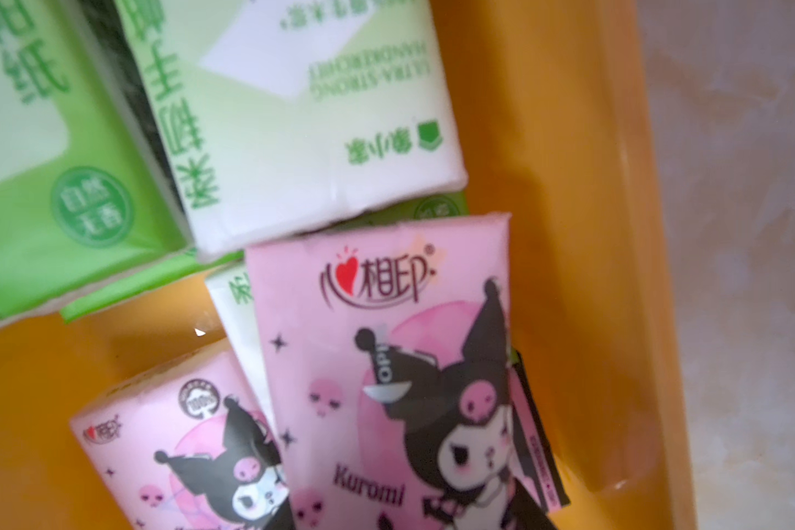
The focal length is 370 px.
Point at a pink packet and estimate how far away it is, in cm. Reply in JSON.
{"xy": [383, 307], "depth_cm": 6.7}
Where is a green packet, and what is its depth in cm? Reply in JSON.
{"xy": [20, 206], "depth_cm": 6.2}
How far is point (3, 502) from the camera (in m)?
0.091
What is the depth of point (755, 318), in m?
0.145
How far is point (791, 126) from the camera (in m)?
0.129
